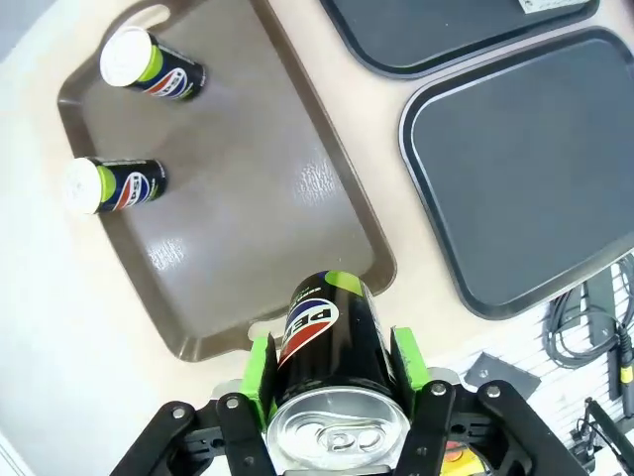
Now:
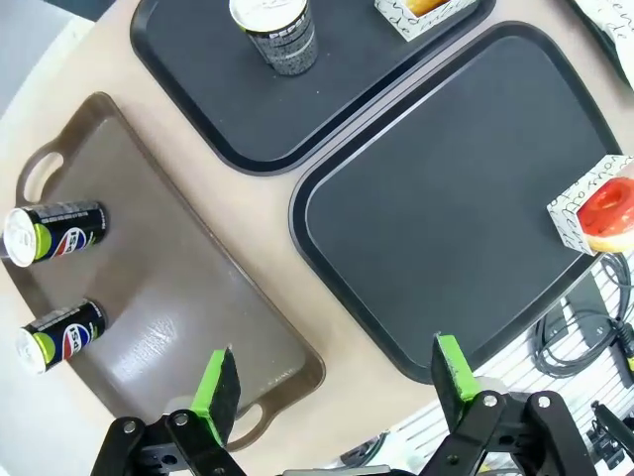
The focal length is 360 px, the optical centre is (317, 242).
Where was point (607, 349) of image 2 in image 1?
[606, 354]
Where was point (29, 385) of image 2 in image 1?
[36, 254]
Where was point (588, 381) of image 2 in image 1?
[583, 380]
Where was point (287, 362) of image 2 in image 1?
[355, 262]
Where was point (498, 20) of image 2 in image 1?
[597, 23]
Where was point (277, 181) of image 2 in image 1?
[394, 87]
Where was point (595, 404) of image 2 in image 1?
[589, 399]
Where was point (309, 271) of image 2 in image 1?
[401, 176]
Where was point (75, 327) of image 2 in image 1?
[139, 177]
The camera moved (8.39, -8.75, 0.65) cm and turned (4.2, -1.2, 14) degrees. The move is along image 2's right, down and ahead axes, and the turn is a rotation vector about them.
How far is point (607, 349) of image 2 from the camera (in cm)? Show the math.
In image 1: (606, 354)
Lens distortion: too large to triangulate
Estimated depth ≈ 49.4 cm
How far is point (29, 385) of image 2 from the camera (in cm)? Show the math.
In image 1: (36, 254)
Lens distortion: too large to triangulate
Estimated depth ≈ 42.8 cm
